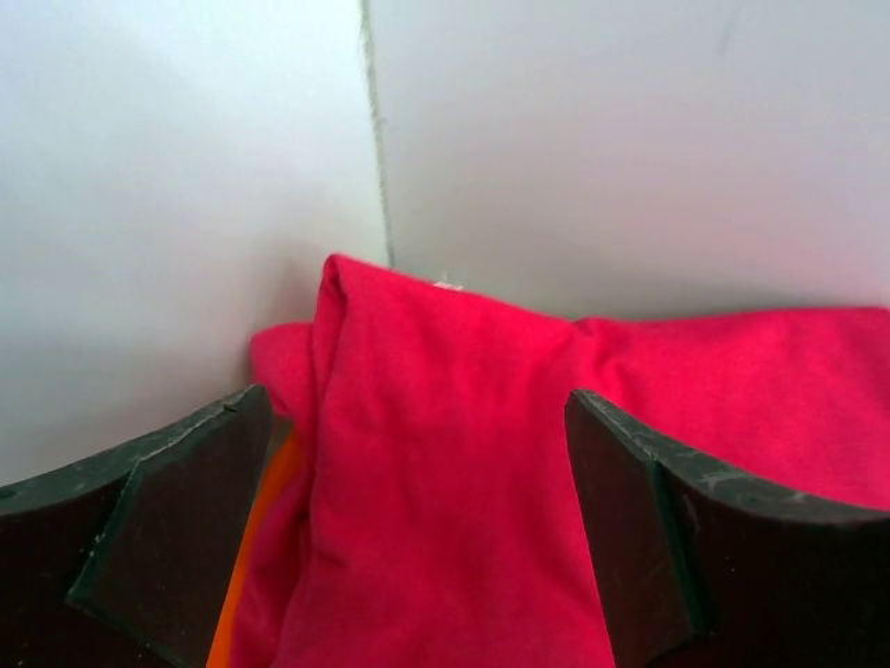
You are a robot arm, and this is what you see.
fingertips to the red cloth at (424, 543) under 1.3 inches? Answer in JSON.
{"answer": false}
